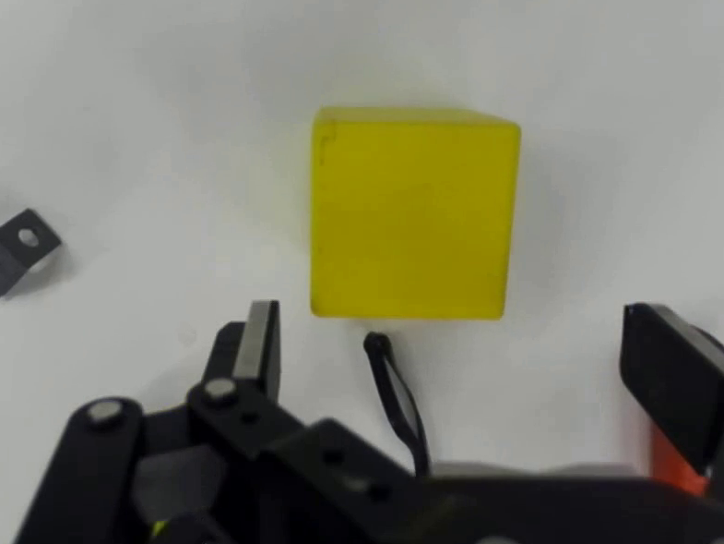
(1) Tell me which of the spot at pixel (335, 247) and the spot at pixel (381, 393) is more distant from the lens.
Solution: the spot at pixel (381, 393)
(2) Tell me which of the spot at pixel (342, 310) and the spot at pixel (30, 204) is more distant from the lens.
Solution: the spot at pixel (30, 204)
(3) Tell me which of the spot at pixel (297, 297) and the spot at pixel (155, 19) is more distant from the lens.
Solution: the spot at pixel (297, 297)
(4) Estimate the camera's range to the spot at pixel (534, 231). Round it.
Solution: 21 centimetres
